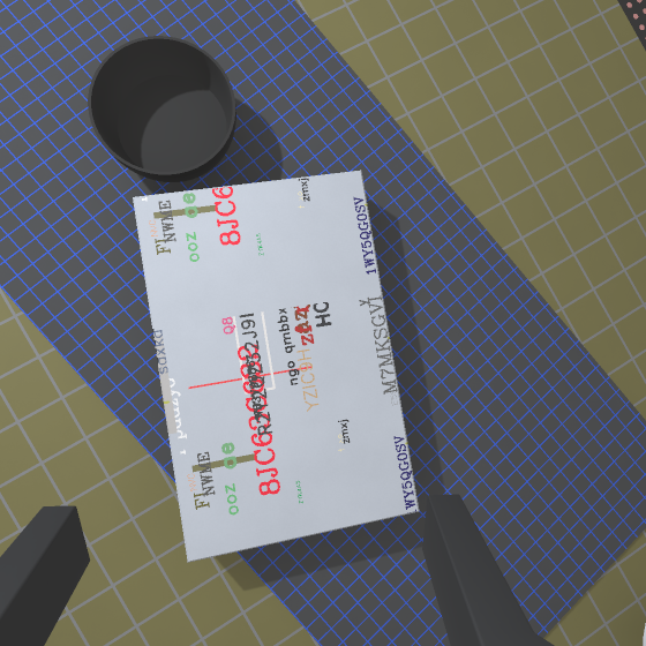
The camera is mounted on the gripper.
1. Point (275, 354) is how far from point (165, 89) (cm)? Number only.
15
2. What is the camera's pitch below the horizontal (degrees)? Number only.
83
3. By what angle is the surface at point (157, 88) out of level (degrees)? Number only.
0
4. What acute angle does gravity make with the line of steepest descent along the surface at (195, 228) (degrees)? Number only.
90
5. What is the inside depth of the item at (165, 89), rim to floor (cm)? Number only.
2
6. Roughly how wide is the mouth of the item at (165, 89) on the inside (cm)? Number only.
7
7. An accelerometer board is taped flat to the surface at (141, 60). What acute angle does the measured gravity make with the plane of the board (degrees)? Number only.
12
